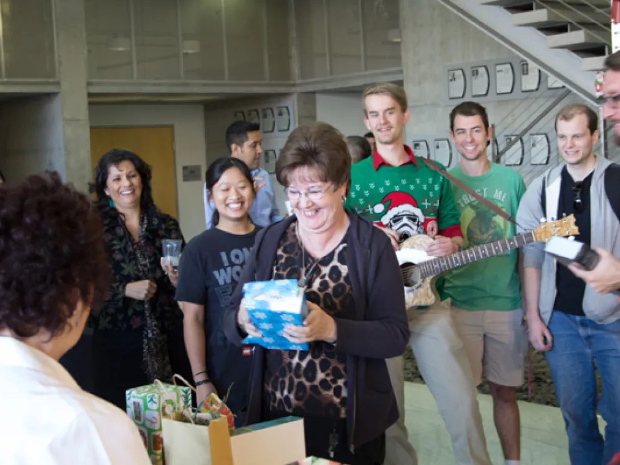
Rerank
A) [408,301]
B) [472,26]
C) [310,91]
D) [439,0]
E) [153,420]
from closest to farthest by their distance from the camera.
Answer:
[153,420]
[408,301]
[439,0]
[472,26]
[310,91]

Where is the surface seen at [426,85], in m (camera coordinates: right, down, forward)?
(1.74, -2.19, 11.44)

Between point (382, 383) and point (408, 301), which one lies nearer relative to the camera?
point (382, 383)

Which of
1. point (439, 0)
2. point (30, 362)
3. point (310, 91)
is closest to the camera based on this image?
point (30, 362)

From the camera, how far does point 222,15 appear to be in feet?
43.0

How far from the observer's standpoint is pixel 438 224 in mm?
3859

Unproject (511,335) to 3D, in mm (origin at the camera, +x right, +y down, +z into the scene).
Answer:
(1054, 538, 3981)

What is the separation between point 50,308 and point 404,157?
2668 millimetres

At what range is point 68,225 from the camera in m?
1.47

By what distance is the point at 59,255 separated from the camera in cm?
143

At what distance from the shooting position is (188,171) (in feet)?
47.9

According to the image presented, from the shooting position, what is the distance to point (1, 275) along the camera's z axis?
137 cm

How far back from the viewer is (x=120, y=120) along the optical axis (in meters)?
14.0

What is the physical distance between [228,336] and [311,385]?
0.31 meters

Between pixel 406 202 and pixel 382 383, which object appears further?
pixel 406 202

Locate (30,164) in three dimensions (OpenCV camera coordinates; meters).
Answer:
(-4.54, -1.10, 12.55)

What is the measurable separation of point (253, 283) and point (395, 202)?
1.66 metres

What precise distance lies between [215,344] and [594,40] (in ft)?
18.1

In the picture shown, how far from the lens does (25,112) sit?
41.3ft

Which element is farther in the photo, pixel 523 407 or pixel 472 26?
pixel 472 26

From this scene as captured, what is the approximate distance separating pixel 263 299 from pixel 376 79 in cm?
1046

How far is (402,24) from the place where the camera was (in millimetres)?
11791

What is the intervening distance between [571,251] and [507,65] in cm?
825
